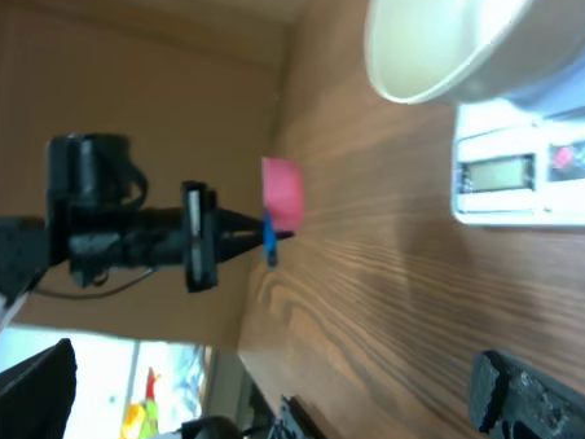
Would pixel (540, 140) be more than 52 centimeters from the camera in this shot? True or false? false
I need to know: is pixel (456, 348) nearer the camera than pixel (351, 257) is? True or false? true
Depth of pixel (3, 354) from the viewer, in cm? 208.7 centimeters
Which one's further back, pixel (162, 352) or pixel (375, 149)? pixel (162, 352)
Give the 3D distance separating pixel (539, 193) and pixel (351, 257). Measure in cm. 27.2 centimeters
